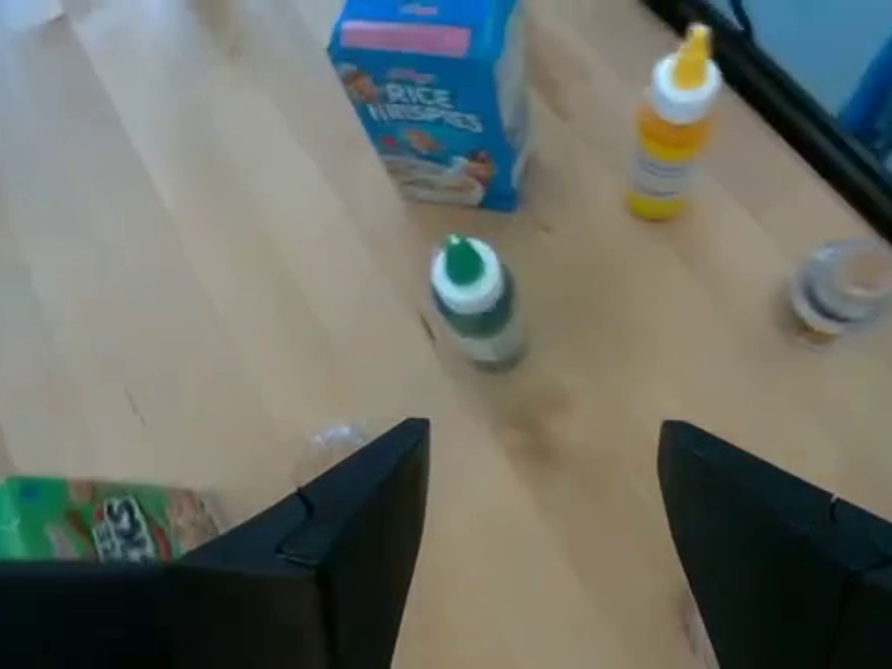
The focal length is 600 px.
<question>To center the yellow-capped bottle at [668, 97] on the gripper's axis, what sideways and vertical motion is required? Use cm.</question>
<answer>Move 6.6 cm right and 6.6 cm up.</answer>
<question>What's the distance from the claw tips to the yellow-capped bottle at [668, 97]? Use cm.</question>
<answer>Estimated at 20.0 cm.</answer>
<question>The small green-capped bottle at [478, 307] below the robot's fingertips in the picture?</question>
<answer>No.</answer>
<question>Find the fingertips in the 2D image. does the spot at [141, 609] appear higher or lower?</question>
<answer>In the 2D image, the spot at [141, 609] appears lower than the fingertips.</answer>
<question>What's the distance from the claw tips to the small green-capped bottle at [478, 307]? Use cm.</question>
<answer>Estimated at 13.3 cm.</answer>
